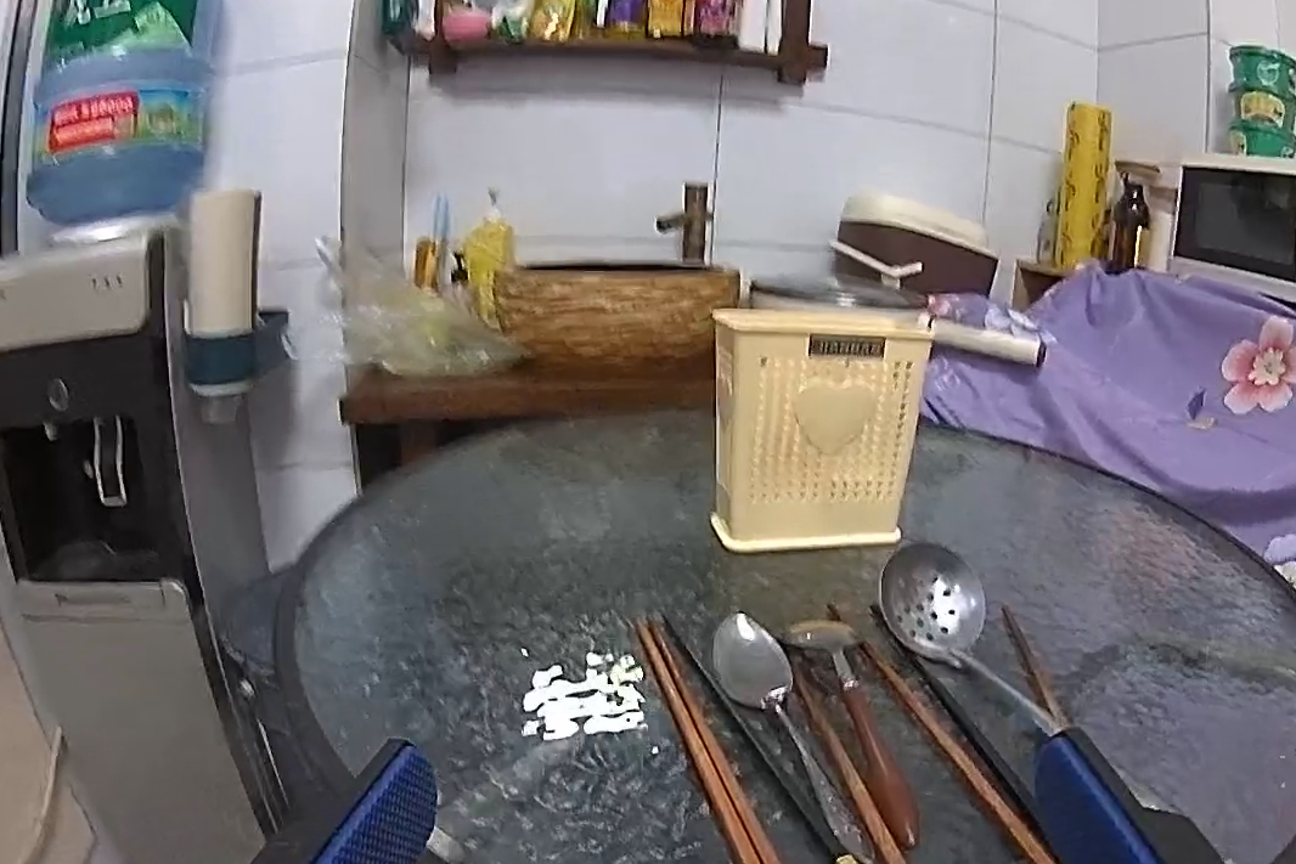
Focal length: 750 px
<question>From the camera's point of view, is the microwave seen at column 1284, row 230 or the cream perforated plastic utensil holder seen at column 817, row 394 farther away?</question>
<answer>The microwave</answer>
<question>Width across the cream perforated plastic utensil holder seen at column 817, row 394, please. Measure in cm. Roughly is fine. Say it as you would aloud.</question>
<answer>Fourteen centimetres</answer>
